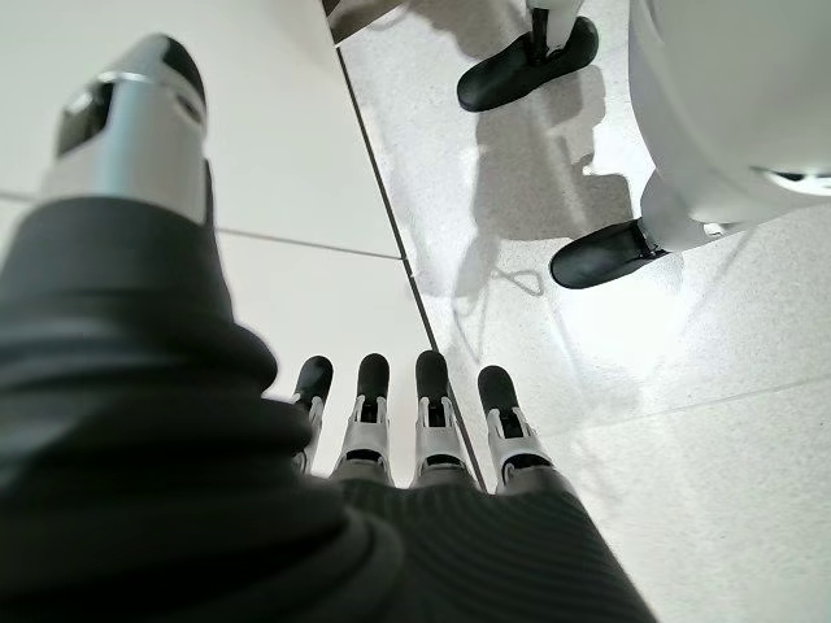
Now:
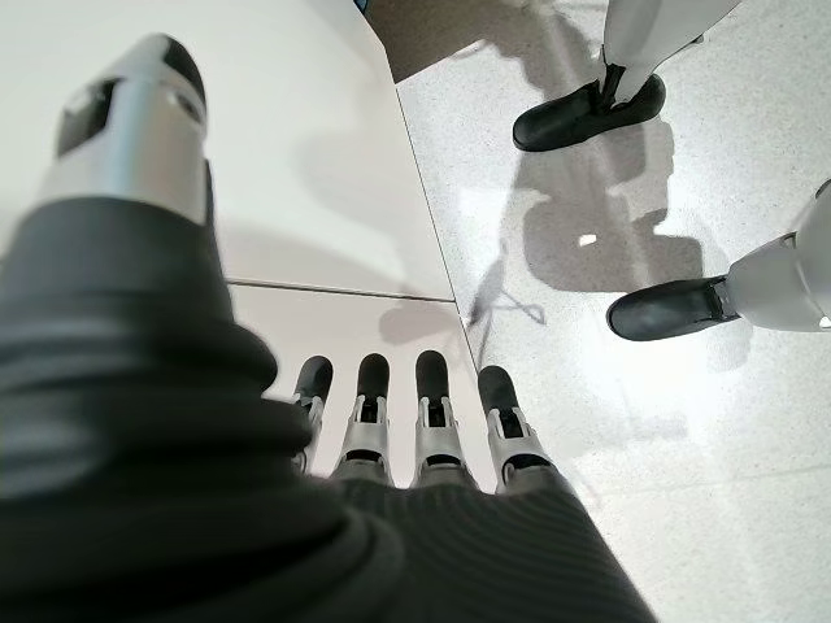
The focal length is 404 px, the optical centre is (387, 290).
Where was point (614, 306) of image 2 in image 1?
[555, 258]
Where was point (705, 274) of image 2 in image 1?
[634, 215]
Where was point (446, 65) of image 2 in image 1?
[387, 21]
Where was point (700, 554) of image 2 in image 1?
[640, 483]
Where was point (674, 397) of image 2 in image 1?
[612, 338]
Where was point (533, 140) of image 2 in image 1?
[476, 99]
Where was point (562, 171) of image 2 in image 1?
[504, 125]
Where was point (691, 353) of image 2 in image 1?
[626, 295]
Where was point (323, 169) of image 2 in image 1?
[232, 115]
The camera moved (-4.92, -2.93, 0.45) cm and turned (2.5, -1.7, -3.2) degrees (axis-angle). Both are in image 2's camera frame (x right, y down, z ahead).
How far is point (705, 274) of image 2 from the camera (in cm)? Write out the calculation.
Match in image 1: (634, 215)
Lens distortion: too large to triangulate
Depth by eye ≈ 47.8 cm
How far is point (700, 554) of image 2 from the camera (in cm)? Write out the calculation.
Match in image 1: (640, 483)
Lens distortion: too large to triangulate
Depth by eye ≈ 45.6 cm
